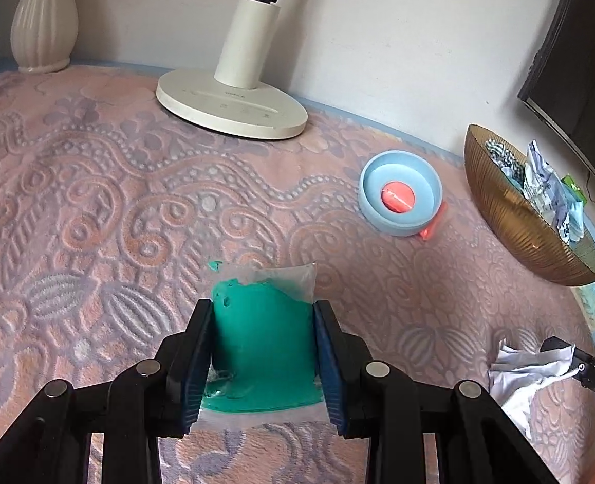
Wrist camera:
which is nearer, the pink patterned cloth at (59, 218) or the white ribbed vase at (44, 13)
The pink patterned cloth
Can you tell how much farther the camera is from the spot at pixel (352, 104) than from the white lamp at (234, 105)?
Roughly 16.5 cm
For my depth test, please say which of the green pouch at (265, 347) and the ribbed amber bowl at (517, 223) is the farther object.
The ribbed amber bowl
Now find how far the green pouch at (265, 347) is from the blue dish at (401, 200).
Roughly 18.7 cm
hey which is further back, the spot at pixel (460, 12) or the blue dish at (401, 200)
The spot at pixel (460, 12)
